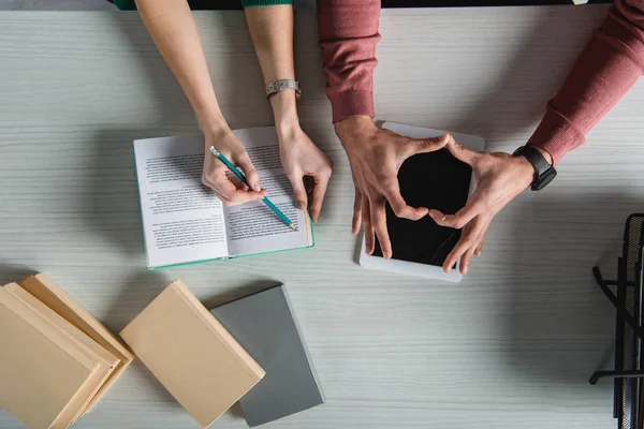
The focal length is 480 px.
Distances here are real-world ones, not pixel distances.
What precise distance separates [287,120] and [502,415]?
2.18 feet

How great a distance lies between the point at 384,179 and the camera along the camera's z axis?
0.81 m

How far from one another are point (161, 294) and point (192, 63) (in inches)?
15.8

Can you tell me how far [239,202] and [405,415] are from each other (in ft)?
1.62

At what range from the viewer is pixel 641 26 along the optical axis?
76 centimetres

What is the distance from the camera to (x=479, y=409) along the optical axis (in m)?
0.88

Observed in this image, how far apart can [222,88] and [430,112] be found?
38cm

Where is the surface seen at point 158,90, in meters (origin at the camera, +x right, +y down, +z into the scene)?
(-0.30, -0.22, 0.86)

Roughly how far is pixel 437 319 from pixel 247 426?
1.33 ft

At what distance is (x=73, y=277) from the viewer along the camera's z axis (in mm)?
866

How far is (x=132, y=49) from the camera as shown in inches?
33.7

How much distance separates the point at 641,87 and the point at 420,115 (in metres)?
0.39

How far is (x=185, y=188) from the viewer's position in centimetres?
85

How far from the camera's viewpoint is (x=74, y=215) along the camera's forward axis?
33.9 inches

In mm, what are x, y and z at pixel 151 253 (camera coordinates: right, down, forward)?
(-297, 68, 832)

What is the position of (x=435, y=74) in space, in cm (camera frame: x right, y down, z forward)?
(20, -25, 85)

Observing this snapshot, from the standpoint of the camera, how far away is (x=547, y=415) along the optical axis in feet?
2.87

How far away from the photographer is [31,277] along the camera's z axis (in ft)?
2.78
